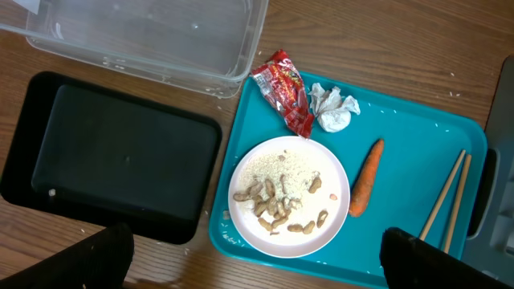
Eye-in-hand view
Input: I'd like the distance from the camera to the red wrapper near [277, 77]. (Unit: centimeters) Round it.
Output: That's 38cm.
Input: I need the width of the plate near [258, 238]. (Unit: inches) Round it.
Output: It's about 7in across.
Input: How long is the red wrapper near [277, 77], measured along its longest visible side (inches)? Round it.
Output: Estimated 5in.
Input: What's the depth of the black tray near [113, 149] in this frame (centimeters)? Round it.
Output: 39cm.
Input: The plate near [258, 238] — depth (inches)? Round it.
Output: Depth: 16in.
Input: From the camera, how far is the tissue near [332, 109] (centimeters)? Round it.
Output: Around 39cm.
